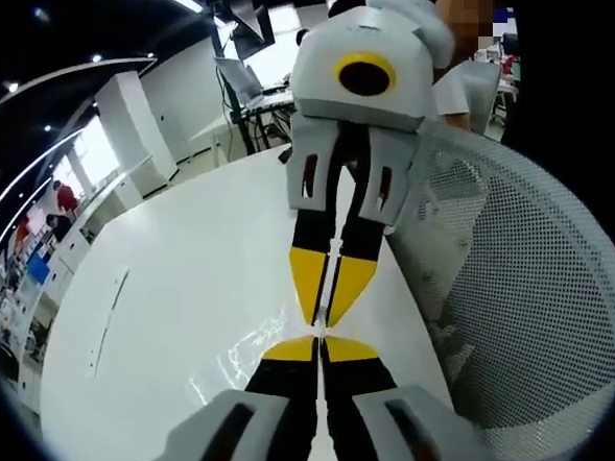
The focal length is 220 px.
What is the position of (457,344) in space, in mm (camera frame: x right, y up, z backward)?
(165, -127, -178)

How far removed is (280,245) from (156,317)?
26.1 centimetres

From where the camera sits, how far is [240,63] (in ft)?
2.626

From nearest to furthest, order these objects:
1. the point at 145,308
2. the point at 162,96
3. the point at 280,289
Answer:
the point at 280,289 < the point at 145,308 < the point at 162,96

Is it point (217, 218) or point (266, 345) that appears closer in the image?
point (266, 345)

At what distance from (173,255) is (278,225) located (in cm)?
24.9

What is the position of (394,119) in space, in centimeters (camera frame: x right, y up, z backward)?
(4.8, 6.3, -10.7)

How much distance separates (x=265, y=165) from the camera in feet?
2.052

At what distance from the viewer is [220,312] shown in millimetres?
281

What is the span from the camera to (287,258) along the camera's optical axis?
327mm

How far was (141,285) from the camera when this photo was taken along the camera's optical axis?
14.62 inches

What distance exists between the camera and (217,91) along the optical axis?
11.698 ft

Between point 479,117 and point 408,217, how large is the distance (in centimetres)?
69.7

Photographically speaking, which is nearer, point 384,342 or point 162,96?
point 384,342

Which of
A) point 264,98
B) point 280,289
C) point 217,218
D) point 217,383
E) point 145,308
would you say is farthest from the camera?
point 264,98

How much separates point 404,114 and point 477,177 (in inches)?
5.63

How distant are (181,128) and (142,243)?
462.1 centimetres

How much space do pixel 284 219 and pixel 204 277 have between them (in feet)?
0.581

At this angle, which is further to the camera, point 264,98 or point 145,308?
point 264,98

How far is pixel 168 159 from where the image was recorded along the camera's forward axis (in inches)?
142.63

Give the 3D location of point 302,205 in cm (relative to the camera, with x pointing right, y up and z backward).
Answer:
(-0.3, 1.5, -13.5)

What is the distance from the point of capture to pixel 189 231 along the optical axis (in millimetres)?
470

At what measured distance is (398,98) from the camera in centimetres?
9.0
